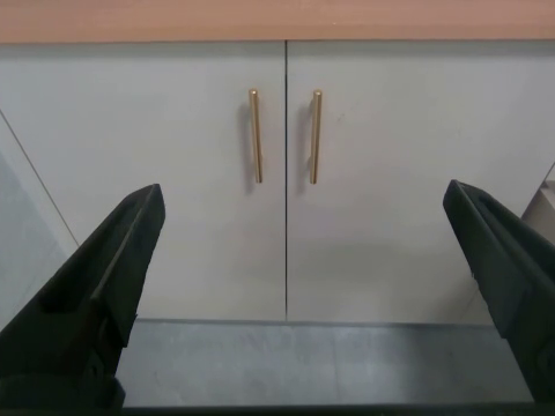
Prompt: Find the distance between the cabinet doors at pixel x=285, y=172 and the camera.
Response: Approximately 23.6 in

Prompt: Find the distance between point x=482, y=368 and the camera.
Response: Approximately 36.1 in

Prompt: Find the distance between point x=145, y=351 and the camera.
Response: Approximately 37.8 in

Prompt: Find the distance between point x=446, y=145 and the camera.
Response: Approximately 22.0 in

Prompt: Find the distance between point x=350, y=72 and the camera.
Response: Approximately 19.1 in

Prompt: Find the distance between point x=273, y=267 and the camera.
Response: Approximately 30.0 in

